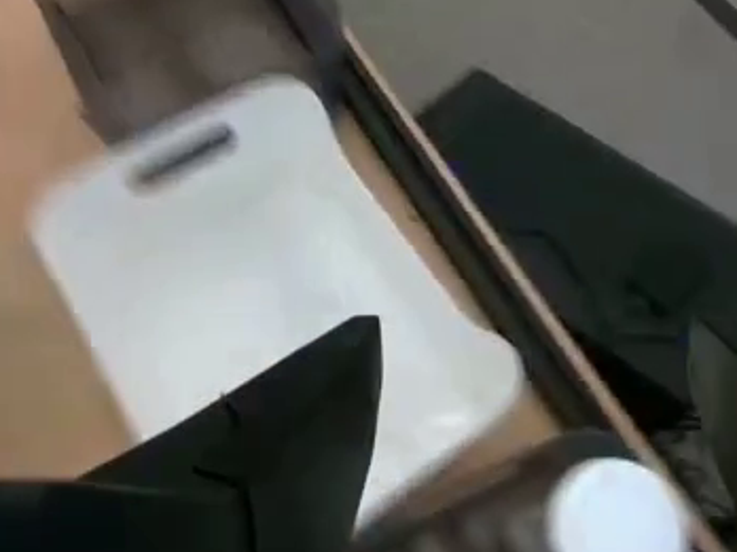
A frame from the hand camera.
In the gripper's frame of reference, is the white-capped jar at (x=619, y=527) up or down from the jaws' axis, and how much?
4.5in down

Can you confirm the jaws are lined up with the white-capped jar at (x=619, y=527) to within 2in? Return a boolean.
false

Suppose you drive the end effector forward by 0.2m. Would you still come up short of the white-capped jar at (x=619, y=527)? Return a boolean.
false

